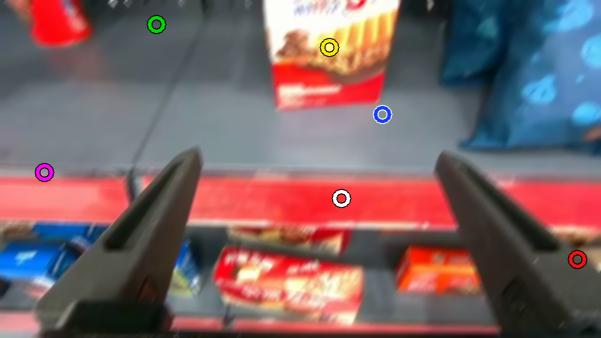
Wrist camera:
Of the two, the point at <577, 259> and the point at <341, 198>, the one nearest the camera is the point at <577, 259>.
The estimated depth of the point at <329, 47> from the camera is twenty-five centimetres.
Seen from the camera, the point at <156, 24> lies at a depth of forty-two centimetres.
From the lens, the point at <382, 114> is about twenty-nine centimetres away.
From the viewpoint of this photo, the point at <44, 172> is twenty-five centimetres away.
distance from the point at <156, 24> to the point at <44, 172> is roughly twenty-seven centimetres
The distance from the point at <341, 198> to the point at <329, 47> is twelve centimetres.
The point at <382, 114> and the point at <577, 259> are twenty-three centimetres apart.
